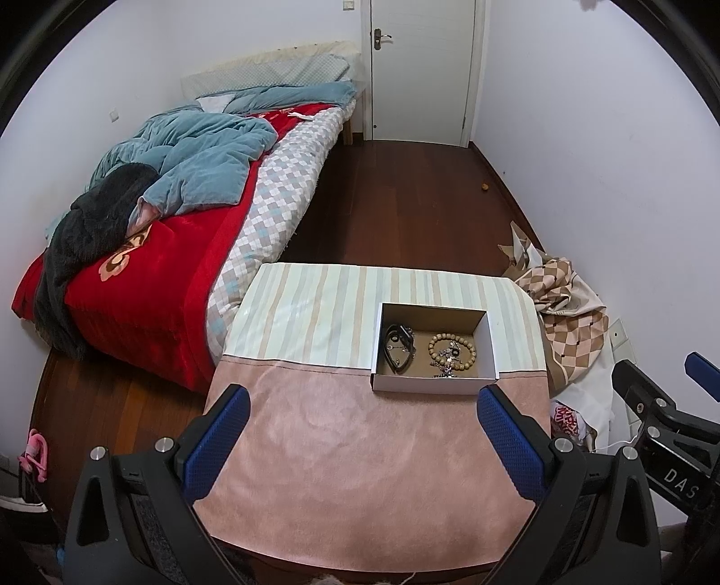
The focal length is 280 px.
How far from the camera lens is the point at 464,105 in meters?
1.74

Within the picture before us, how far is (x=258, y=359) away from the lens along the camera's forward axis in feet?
1.46

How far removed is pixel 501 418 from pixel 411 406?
329 mm

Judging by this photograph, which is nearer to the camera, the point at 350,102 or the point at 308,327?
the point at 308,327

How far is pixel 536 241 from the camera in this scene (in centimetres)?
120.7

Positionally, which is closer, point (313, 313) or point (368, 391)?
point (368, 391)

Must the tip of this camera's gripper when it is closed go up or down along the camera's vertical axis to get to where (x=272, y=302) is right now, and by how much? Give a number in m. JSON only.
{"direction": "up", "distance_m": 0.041}

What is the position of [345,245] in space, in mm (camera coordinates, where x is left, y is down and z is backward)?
(78, -281, -1269)

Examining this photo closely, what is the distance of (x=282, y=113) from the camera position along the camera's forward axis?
122.0 centimetres

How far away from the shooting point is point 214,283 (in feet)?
1.63

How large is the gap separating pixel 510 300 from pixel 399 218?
99.7 centimetres

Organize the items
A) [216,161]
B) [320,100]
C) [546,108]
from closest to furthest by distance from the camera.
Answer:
[216,161]
[546,108]
[320,100]

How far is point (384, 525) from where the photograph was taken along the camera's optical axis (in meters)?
0.29

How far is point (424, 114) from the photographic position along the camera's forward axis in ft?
6.12

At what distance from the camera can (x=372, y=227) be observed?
134.8cm

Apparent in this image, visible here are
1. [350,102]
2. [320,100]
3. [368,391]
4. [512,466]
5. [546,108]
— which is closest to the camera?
[512,466]

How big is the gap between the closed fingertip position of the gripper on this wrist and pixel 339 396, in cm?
29.8

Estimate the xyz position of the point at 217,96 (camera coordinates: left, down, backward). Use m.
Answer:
(1.168, -1.681, -1.513)

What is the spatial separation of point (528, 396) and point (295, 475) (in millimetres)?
393

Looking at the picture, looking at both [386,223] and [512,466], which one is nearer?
[512,466]

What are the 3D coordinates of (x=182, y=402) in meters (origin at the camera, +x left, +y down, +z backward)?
(0.652, 0.349, -0.804)

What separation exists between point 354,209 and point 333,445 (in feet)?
4.25

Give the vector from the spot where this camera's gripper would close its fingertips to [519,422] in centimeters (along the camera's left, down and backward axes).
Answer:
(-5.6, 0.6, 5.1)

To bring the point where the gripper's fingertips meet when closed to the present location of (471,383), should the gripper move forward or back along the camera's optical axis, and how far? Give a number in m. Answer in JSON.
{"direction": "forward", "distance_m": 0.230}

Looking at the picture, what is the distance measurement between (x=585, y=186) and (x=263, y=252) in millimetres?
1186

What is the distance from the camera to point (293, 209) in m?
0.72

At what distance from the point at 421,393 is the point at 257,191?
0.68m
